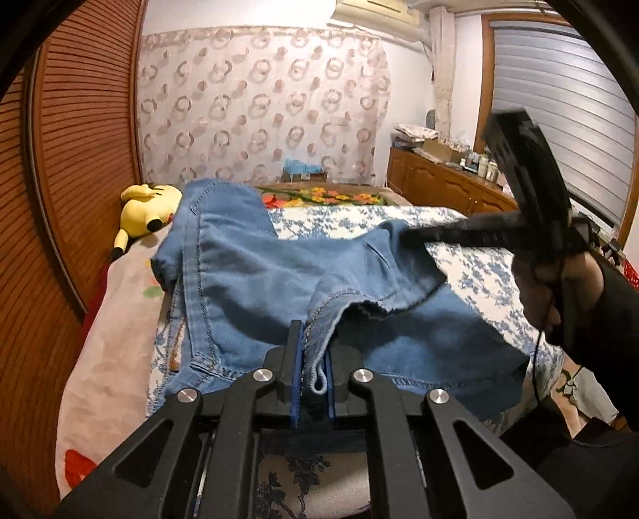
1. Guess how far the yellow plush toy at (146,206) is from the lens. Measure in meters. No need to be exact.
0.75 m.
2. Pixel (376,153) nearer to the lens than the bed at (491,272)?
No.
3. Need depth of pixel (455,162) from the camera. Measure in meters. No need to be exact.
1.58 m.
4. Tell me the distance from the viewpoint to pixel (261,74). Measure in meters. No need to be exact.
1.48 m.
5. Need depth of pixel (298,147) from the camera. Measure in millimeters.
1939 mm.
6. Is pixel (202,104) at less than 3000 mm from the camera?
Yes.
